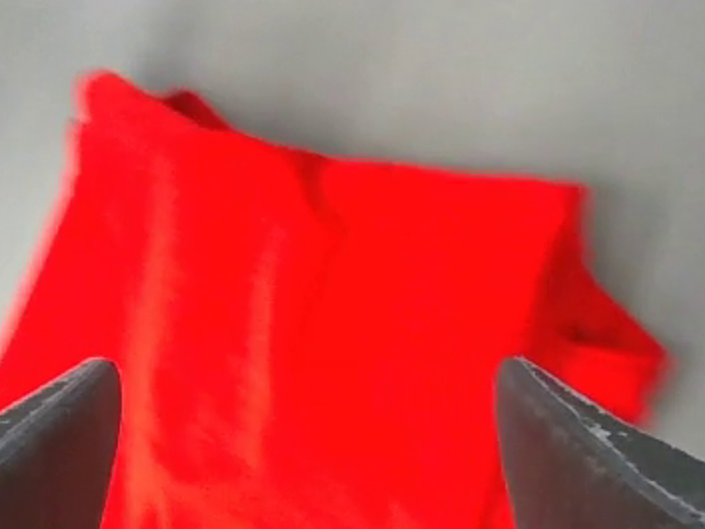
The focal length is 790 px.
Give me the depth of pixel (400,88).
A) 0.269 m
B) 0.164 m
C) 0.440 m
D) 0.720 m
A
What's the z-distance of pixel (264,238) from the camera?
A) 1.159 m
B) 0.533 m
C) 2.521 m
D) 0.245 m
D
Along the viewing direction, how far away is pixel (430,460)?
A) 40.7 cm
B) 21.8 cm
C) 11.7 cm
B
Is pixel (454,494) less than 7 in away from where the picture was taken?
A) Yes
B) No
B
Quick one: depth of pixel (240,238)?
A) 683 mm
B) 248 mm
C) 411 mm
B
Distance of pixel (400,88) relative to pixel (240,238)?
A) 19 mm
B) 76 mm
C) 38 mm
B
